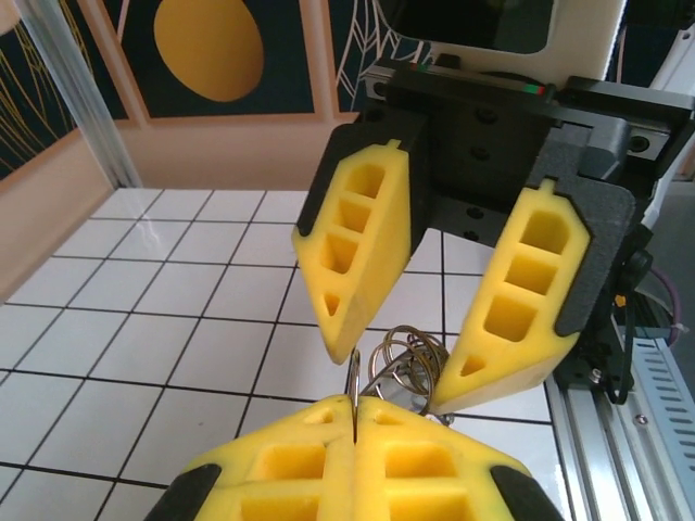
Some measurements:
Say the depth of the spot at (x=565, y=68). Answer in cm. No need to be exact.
13 centimeters
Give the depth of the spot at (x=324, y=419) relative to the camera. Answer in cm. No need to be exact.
8 centimeters
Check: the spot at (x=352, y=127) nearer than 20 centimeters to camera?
Yes
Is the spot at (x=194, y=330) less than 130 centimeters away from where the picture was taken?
Yes
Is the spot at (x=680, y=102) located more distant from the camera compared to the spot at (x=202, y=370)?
No
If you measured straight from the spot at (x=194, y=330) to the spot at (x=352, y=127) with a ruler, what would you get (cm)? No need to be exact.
45 centimeters
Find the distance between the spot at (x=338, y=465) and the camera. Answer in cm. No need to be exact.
6 centimeters
